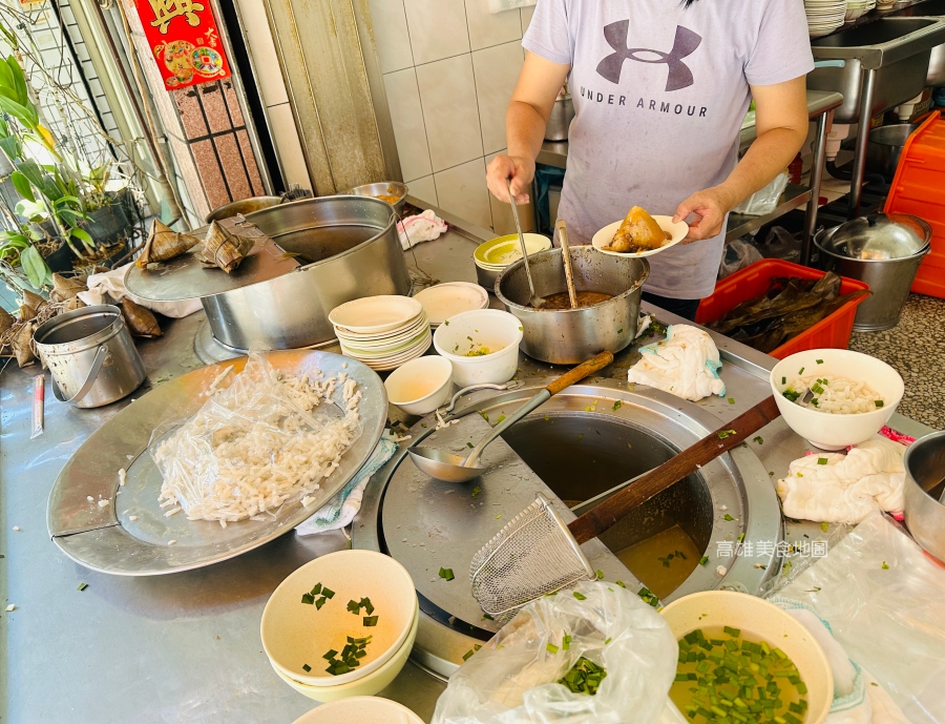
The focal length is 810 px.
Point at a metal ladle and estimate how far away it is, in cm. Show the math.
Location: (471, 463)
Edges: (429, 476), (610, 354)
Apparent span = √((610 − 429)² + (476 − 354)²) = 218 px
Physical span ≈ 28.8 cm
Distance from the camera = focal length × physical span ÷ apparent span = 810 × 28.8 ÷ 218 = 107.0 cm
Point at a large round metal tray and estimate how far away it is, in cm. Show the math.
Location: (144, 479)
Edges: (53, 536), (383, 391)
Apparent span = √((383 − 53)² + (536 − 391)²) = 360 px
Physical span ≈ 47.7 cm
Distance from the camera = focal length × physical span ÷ apparent span = 810 × 47.7 ÷ 360 = 107.3 cm
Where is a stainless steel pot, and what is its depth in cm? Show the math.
Location: (323, 275)
Edges: (218, 340), (393, 214)
Apparent span = √((393 − 218)² + (340 − 214)²) = 216 px
Physical span ≈ 37.1 cm
Distance from the camera = focal length × physical span ÷ apparent span = 810 × 37.1 ÷ 216 = 139.1 cm
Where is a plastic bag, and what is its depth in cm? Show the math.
Location: (255, 442)
Edges: (161, 489), (360, 394)
Apparent span = √((360 − 161)² + (489 − 394)²) = 221 px
Physical span ≈ 30.0 cm
Distance from the camera = focal length × physical span ÷ apparent span = 810 × 30.0 ÷ 221 = 110.0 cm
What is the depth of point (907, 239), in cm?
230.7
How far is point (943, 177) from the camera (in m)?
2.304
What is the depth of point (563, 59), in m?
1.523
